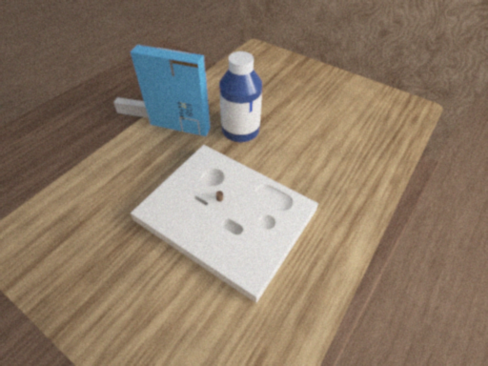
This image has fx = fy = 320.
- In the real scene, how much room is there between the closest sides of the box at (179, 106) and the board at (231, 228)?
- 3.2 centimetres.
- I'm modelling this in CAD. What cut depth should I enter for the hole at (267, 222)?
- 0.5 centimetres.
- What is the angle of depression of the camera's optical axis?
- 51°.
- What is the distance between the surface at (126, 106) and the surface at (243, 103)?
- 19.0 centimetres.
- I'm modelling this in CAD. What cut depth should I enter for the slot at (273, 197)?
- 0.5 centimetres.
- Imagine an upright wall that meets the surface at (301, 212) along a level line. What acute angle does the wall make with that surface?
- 90°.
